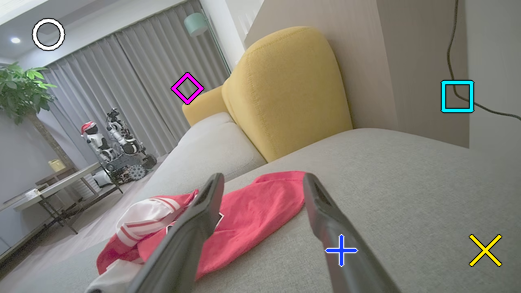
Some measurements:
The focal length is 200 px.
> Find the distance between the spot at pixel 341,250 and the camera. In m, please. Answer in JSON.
{"answer_m": 0.069}
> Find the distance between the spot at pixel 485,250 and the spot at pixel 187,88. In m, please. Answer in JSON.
{"answer_m": 3.863}
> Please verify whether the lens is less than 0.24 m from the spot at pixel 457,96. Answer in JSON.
{"answer": false}
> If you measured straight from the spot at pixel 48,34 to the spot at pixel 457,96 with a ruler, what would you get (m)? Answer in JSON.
{"answer_m": 4.619}
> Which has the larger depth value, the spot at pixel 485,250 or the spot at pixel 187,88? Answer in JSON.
{"answer": "spot at pixel 187,88"}
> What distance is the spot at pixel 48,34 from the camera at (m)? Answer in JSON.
{"answer_m": 2.742}
